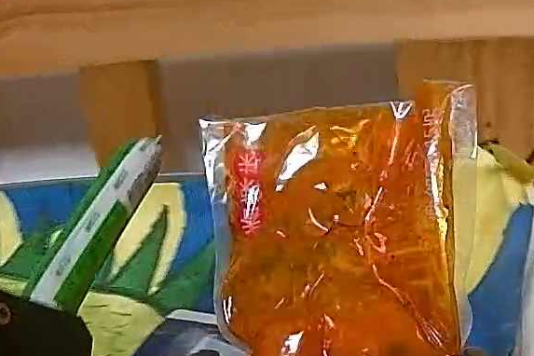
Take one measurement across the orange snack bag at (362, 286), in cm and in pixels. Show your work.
True size ≈ 5.0 cm
Edge pixels: (218, 295), (453, 281)
Size in the image = √((453 - 218)² + (295 - 281)²) = 235 px
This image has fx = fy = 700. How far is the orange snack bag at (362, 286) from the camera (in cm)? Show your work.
Depth = focal length × true size / size in the image = 700 × 5.0 / 235 = 14.9 cm
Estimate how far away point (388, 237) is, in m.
0.147
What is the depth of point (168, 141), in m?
0.403
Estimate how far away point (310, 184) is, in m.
0.151
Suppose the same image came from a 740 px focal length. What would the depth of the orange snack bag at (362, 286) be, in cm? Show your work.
Depth = focal length × true size / size in the image = 740 × 5.0 / 235 = 15.7 cm
